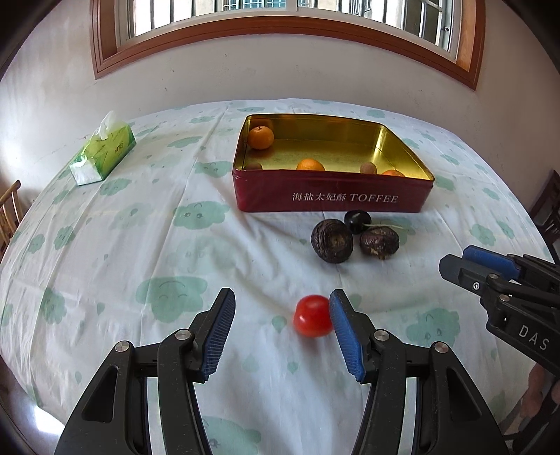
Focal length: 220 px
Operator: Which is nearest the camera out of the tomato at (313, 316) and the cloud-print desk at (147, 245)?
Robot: The tomato.
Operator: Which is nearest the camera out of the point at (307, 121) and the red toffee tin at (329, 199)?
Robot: The red toffee tin at (329, 199).
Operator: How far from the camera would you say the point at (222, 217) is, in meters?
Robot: 0.221 meters.
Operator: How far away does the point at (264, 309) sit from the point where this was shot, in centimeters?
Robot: 15.9 centimeters.
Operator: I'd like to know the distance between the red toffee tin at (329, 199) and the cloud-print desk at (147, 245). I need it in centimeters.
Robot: 19.7 centimeters.
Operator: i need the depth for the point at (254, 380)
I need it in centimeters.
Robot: 12.3 centimeters.
